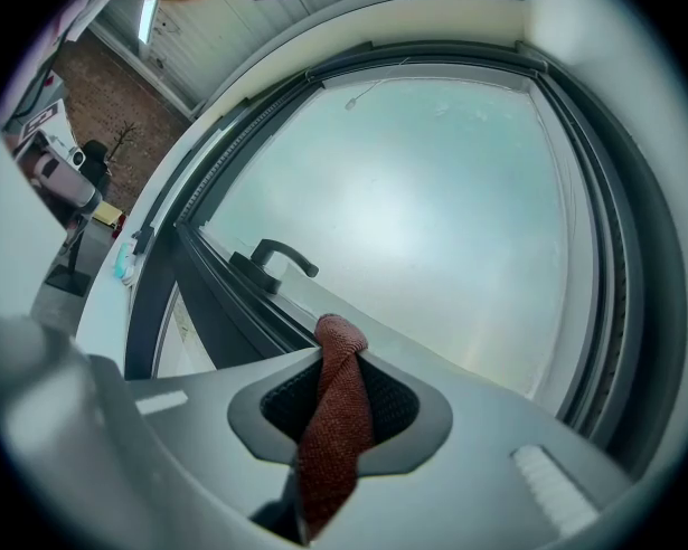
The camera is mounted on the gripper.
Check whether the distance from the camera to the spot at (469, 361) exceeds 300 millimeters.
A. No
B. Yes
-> A
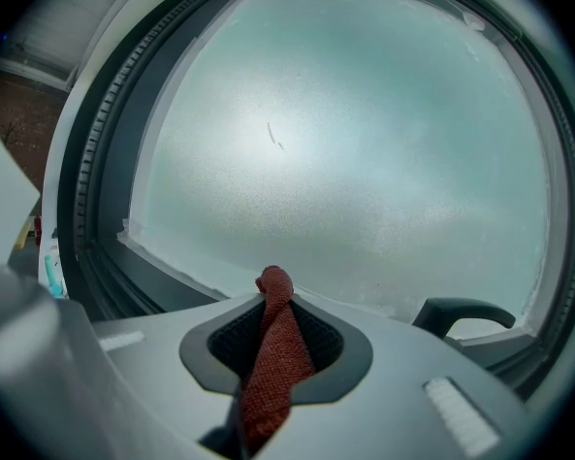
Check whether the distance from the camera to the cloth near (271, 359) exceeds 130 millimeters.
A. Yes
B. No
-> B
